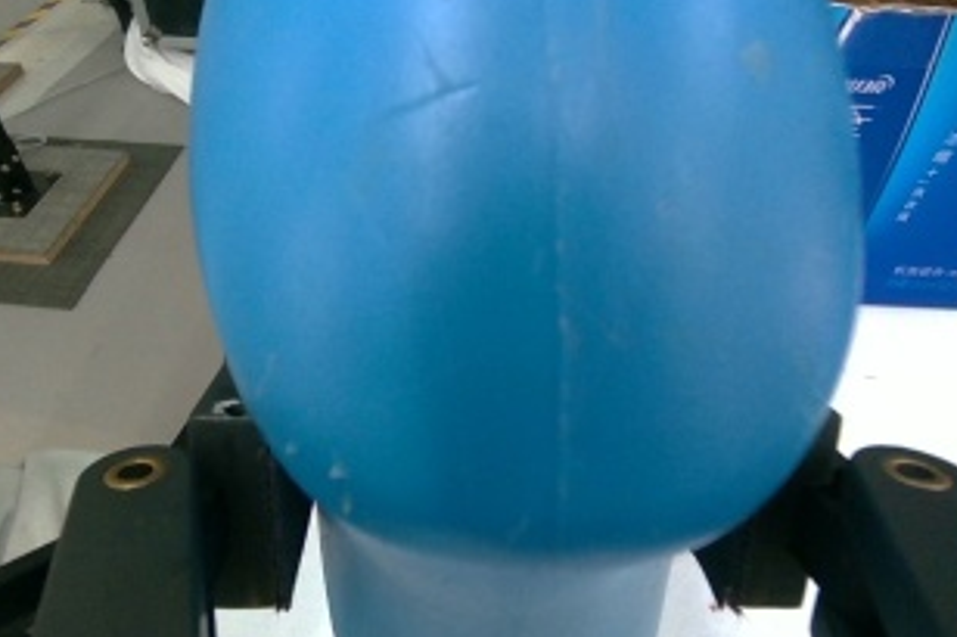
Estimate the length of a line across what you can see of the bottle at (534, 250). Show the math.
Real span ≈ 5.5 cm
Endpoints: (200, 250), (862, 250)
Span in pixels = 862 − 200 = 662 px
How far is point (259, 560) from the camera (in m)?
0.077
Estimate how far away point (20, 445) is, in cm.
107.9
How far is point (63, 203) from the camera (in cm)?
151.0
